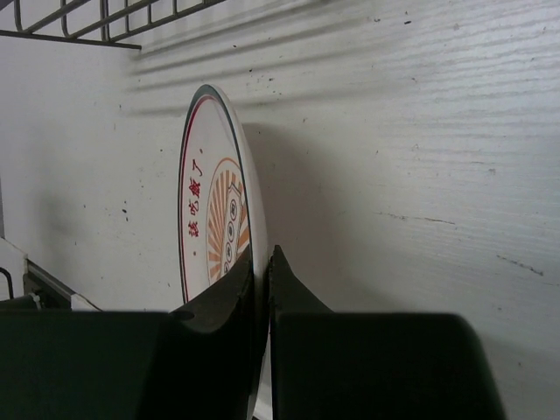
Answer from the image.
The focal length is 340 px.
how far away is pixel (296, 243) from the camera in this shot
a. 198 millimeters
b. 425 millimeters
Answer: a
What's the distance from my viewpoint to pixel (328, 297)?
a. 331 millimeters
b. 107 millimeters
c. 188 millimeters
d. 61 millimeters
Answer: c
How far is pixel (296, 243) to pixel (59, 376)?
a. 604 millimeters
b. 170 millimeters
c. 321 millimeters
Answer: b
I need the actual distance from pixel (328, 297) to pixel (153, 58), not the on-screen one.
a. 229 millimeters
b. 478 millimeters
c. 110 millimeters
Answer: a
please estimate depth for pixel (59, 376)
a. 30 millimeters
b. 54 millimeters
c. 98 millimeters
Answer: a
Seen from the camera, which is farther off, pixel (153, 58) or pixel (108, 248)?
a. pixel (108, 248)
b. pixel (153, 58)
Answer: a
